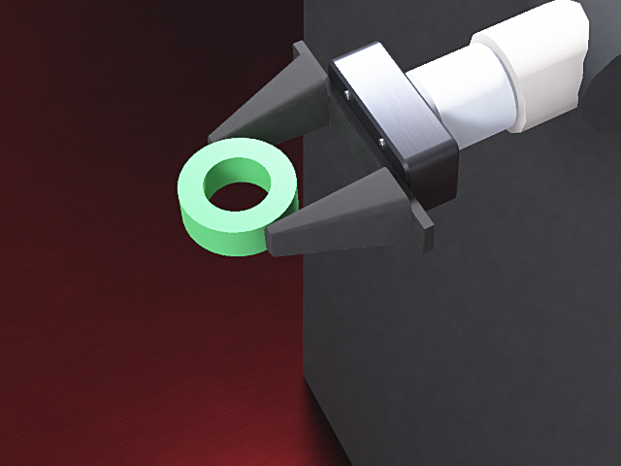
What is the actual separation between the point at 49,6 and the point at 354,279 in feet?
3.058

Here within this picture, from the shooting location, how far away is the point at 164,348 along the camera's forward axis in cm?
199.3

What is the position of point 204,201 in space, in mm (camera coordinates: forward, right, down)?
(731, -49, -15)

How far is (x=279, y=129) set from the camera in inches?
30.23

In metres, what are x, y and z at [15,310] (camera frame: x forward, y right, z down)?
(2.025, -0.378, 0.099)

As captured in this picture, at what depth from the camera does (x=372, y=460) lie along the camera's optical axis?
1.802m

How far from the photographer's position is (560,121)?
3.370 ft

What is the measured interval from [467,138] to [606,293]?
13.07 inches

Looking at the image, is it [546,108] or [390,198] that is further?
[546,108]

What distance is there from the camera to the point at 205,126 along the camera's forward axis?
2.204m

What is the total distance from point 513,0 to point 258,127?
327 mm

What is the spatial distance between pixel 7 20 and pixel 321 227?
5.547 feet

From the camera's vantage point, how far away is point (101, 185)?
214.2 centimetres

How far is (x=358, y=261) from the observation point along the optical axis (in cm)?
156.9

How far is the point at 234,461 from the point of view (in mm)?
1900

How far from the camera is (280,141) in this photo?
77.5cm

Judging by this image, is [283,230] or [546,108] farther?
[546,108]

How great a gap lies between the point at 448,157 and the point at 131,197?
143.4 cm

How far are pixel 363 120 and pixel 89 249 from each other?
136.8 cm

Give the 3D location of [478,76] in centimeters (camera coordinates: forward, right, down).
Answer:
(75.3, 8.0, -7.5)
